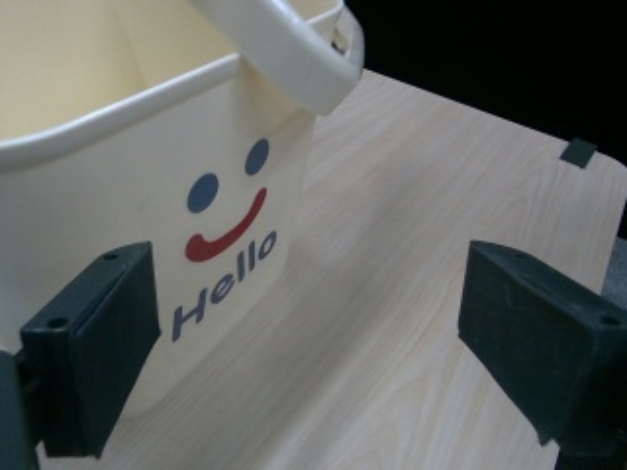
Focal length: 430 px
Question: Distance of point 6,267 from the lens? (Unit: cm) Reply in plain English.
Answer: Point 6,267 is at a depth of 9.7 cm.

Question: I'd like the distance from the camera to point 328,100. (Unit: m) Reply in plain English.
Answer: In camera coordinates, point 328,100 has a depth of 0.134 m.

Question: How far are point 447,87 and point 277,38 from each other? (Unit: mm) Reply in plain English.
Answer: The real-world distance between point 447,87 and point 277,38 is approximately 866 mm.

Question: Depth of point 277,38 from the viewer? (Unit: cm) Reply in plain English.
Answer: Seen from the camera, point 277,38 lies at a depth of 11.7 cm.

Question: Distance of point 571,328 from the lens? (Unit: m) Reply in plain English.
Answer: Point 571,328 sits 0.070 m from the camera.

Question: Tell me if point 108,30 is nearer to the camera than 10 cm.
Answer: No.

